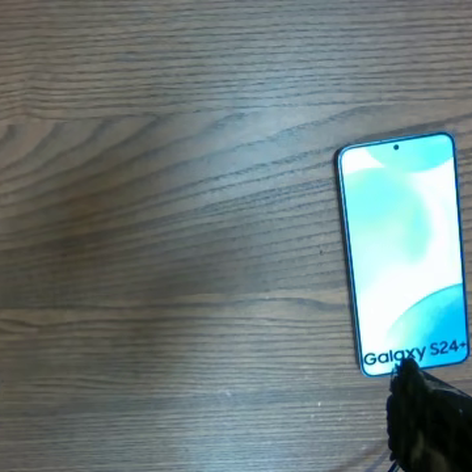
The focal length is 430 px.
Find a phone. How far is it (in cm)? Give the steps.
Pixel: (397, 172)
Opposite edges: (346, 260), (461, 248)
Apparent size = sqrt((461 - 346)**2 + (260 - 248)**2) = 116 px
Real size ~ 7.7 cm
Depth = focal length * real size / apparent size = 430 * 7.7 / 116 = 28.5 cm
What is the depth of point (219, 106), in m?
0.273
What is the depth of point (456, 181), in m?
0.274
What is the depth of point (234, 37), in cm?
26.8
